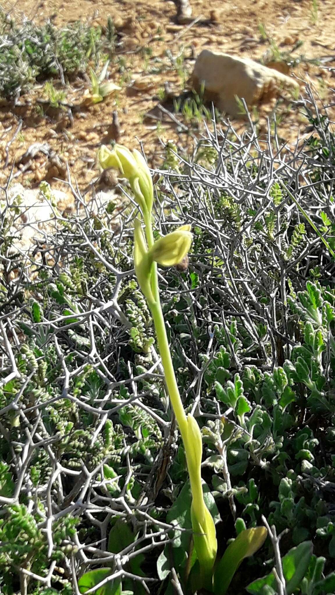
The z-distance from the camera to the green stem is 33.6 cm.
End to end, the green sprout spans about 17.6 cm.
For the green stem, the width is 0.4 cm.
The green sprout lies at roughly 34.7 cm from the camera.
